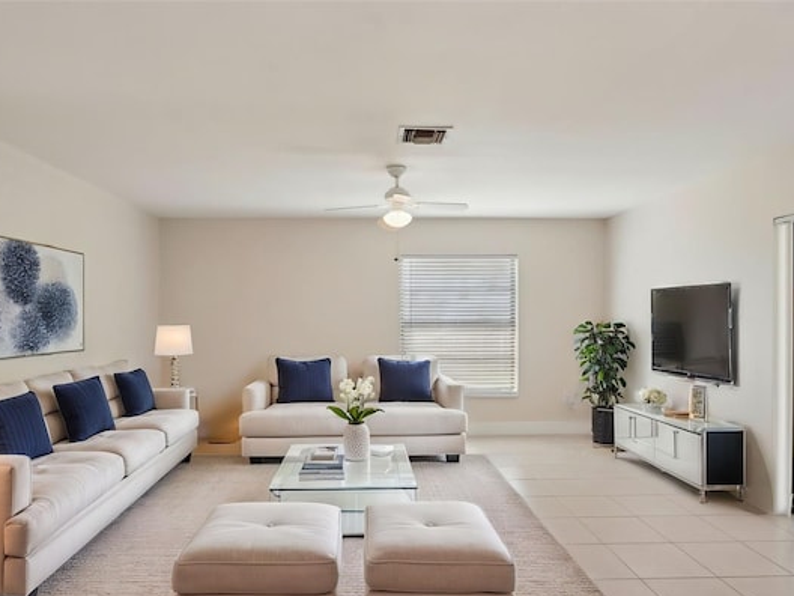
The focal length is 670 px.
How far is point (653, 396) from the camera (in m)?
5.711
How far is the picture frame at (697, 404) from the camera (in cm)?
506.2
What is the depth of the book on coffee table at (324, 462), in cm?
438.3
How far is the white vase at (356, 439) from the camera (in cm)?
438.7
